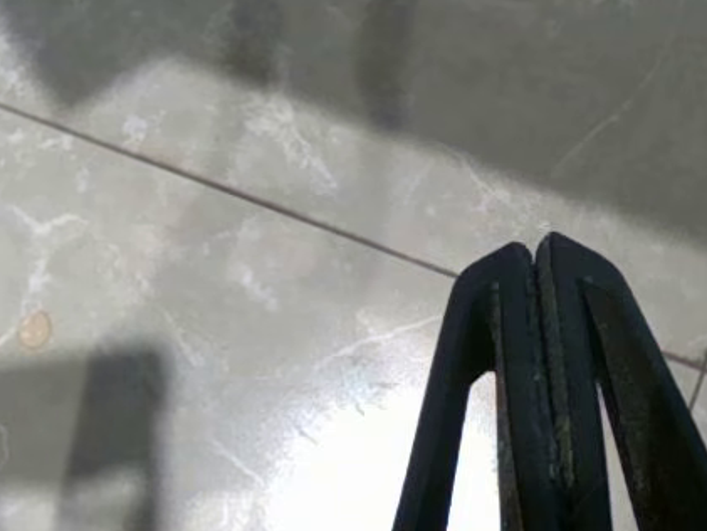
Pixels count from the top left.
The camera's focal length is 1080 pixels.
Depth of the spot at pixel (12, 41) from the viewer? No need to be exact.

78 centimetres

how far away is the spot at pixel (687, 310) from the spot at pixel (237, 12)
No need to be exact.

36 centimetres

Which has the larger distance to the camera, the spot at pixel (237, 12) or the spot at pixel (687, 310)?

The spot at pixel (237, 12)

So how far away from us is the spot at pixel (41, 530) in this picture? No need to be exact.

69 centimetres

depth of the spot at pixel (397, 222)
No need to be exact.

70 centimetres

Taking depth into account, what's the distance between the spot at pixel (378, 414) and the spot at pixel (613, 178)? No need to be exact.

21 centimetres

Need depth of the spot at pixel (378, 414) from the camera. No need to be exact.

67 centimetres

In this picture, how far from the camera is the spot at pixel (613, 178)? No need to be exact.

68 centimetres

